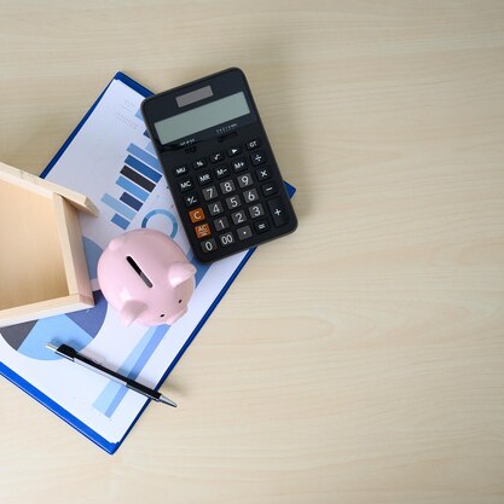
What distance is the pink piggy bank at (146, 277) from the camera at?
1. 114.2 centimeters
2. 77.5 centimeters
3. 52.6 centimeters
2
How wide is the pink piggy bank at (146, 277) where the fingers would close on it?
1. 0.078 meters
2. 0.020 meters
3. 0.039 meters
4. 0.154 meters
1
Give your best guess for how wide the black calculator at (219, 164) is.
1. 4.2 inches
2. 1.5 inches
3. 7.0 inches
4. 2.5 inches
1
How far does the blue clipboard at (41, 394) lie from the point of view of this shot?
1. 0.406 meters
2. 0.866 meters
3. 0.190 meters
2
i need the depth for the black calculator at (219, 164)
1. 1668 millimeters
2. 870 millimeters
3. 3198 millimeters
2
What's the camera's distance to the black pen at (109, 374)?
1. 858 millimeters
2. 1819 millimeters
1
